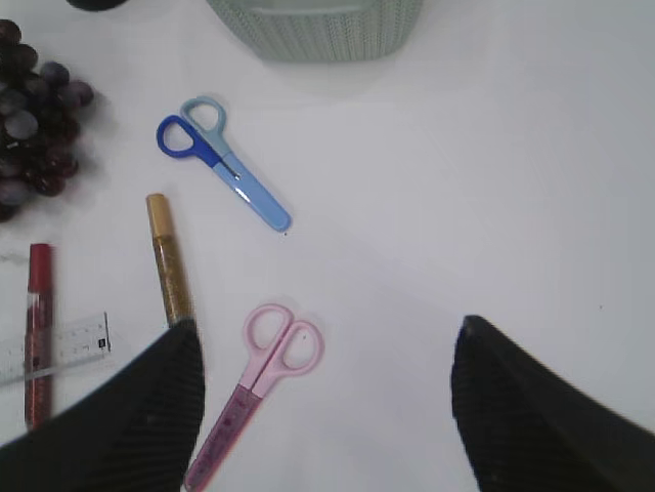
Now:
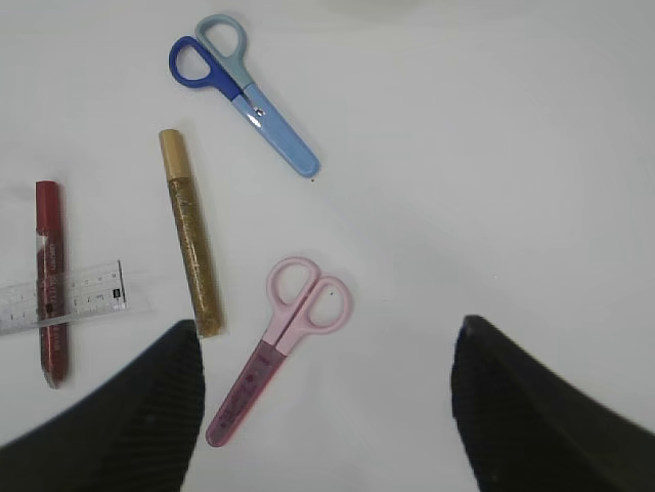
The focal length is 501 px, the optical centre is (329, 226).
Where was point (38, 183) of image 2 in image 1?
[32, 246]
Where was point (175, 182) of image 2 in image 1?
[159, 240]
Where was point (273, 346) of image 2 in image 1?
[250, 390]
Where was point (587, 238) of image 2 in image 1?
[529, 277]
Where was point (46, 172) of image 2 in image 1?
[42, 238]
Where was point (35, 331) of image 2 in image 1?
[20, 385]
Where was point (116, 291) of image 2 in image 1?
[101, 341]
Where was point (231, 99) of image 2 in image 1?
[212, 166]
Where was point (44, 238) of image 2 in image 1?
[35, 295]
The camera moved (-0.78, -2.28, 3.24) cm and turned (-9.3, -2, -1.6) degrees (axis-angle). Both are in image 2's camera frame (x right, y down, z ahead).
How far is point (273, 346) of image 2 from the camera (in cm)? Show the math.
In image 1: (250, 390)
Lens distortion: small
With the camera's turn undone = (250, 390) rotated by (9.3, 2, 1.6) degrees = (267, 301)
Parallax in y = 301 − 346 = -45 px
Pixels from centre = 301 − 226 = 75 px
Depth = (focal length × move down − pixels from centre × move ahead) ÷ parallax = (501 × (-2.28) − 75 × 3.24) ÷ (-45) = (-1142.28 − 243) ÷ (-45) = -1385.28 ÷ (-45) = 30.8 cm
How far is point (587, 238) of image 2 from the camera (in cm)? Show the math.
In image 1: (529, 277)
Lens distortion: small
With the camera's turn undone = (529, 277) rotated by (9.3, 2, 1.6) degrees = (548, 201)
Parallax in x = 548 − 587 = -39 px
Pixels from centre = 548 − 329 = 219 px
Depth = (focal length × move right − pixels from centre × move ahead) ÷ parallax = (501 × (-0.78) − 219 × 3.24) ÷ (-39) = (-390.78 − 709.56) ÷ (-39) = -1100.34 ÷ (-39) = 28.2 cm
